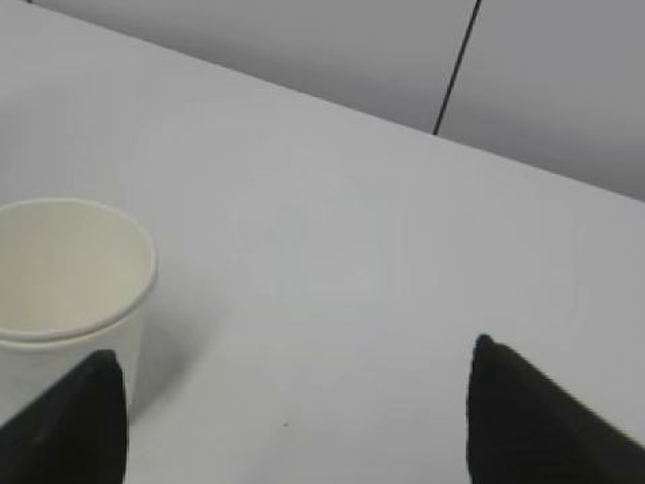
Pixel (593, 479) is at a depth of 0.078 meters.
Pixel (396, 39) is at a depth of 0.561 meters.
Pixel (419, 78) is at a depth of 0.574 meters.
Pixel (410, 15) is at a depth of 0.546 meters.
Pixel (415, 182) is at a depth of 0.489 meters.
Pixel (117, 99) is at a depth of 0.506 meters.
